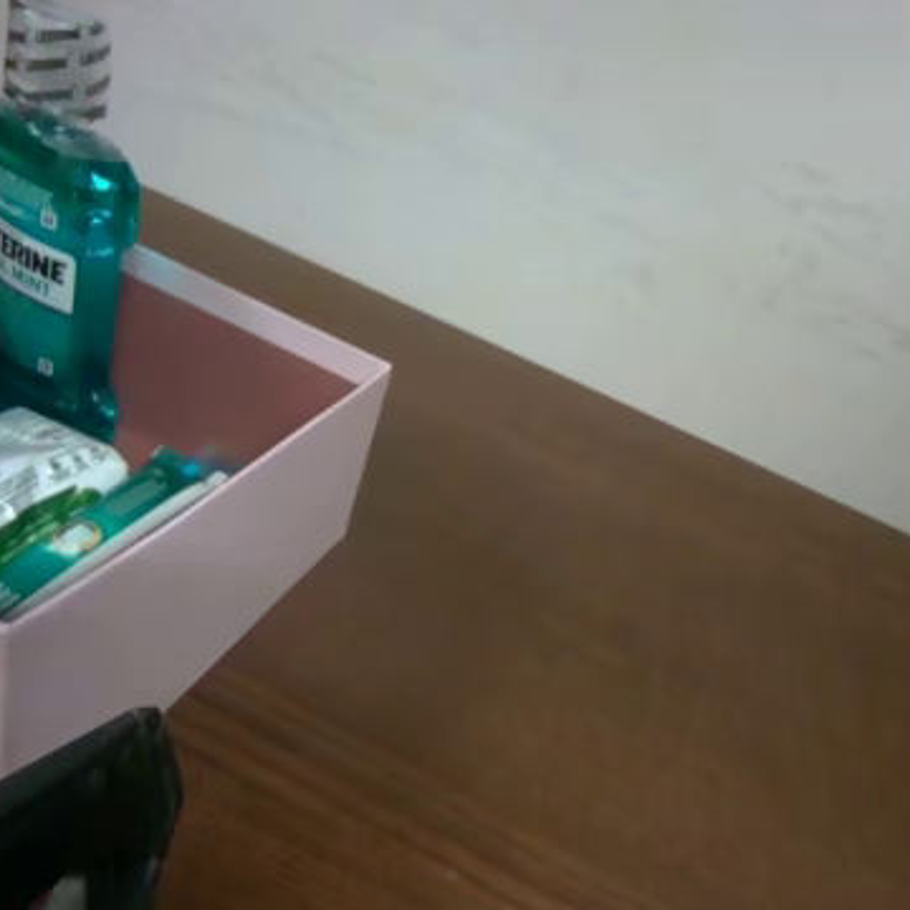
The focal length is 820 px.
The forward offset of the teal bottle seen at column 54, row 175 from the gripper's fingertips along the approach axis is 0.237 m.
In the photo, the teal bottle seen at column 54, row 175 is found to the left of the gripper.
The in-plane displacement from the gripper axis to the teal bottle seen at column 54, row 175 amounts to 0.189 m left and 0.040 m up.
